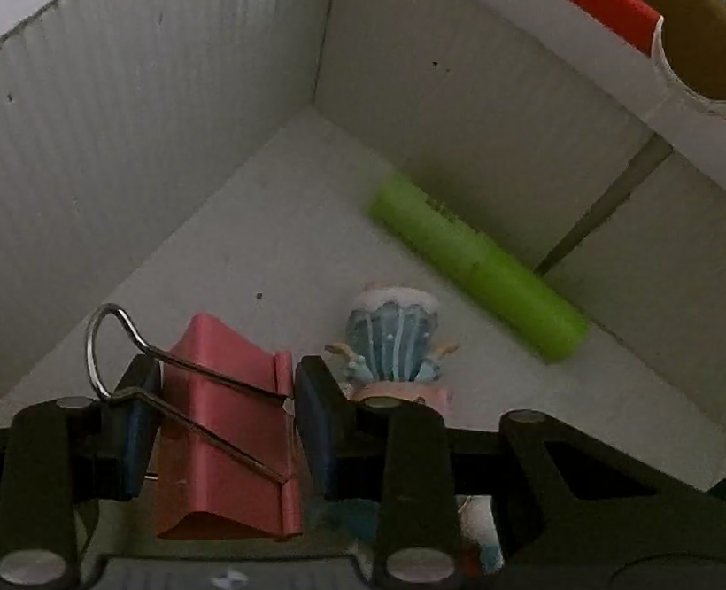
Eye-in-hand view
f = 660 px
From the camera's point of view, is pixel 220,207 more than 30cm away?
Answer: no
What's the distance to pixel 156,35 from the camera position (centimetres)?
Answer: around 14.2cm
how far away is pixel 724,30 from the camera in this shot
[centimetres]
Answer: around 27.7cm
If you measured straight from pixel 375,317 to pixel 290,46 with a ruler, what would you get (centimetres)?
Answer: around 8.9cm
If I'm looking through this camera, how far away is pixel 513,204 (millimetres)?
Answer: around 224mm
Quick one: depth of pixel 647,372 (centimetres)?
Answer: around 23.5cm
